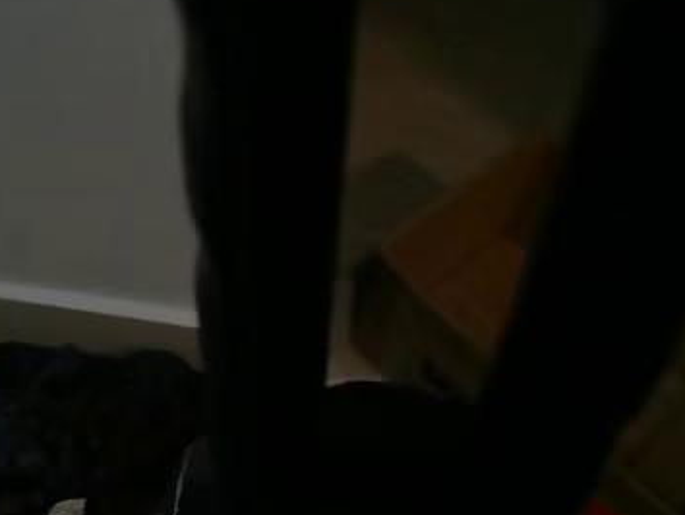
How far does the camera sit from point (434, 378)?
2.663 ft

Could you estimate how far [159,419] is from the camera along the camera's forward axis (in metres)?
0.752

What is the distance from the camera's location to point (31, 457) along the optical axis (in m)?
0.636

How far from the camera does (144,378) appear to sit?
777mm

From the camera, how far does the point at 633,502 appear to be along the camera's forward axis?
26.97 inches

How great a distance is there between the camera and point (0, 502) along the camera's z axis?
625 mm

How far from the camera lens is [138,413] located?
0.747 metres

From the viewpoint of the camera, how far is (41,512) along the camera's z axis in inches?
24.97

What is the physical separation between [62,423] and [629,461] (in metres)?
0.591

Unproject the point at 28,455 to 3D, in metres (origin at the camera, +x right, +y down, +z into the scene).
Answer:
(-0.270, 0.170, 0.636)

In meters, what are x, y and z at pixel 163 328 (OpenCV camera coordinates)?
(-0.189, 0.074, 0.802)

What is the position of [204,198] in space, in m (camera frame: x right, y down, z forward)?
(-0.010, -0.004, 0.057)

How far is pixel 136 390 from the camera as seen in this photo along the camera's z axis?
30.21 inches
